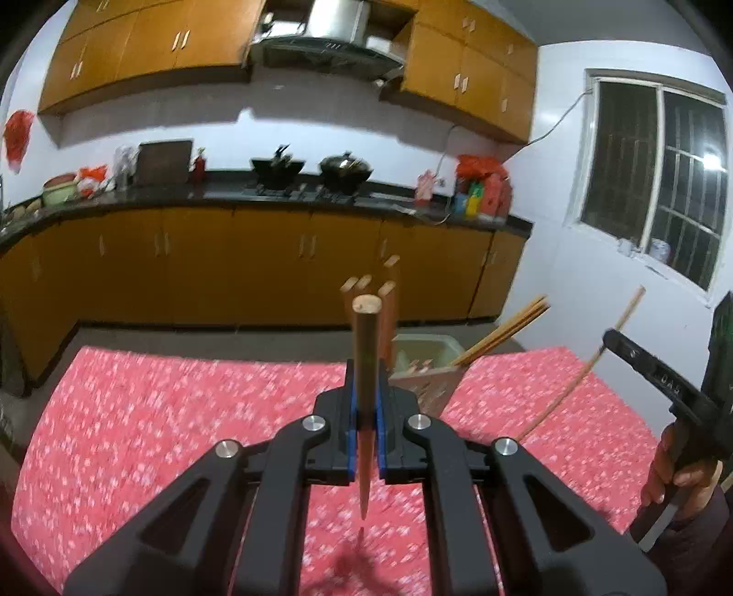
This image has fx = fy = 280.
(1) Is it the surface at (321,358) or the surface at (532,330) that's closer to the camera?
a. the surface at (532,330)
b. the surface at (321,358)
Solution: b. the surface at (321,358)
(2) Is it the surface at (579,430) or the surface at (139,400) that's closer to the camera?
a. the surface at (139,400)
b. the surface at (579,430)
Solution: a. the surface at (139,400)
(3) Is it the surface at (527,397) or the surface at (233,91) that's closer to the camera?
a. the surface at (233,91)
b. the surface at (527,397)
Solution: b. the surface at (527,397)
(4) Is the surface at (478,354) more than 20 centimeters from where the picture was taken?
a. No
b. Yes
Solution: b. Yes
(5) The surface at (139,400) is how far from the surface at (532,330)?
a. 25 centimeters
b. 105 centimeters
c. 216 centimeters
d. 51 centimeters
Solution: c. 216 centimeters
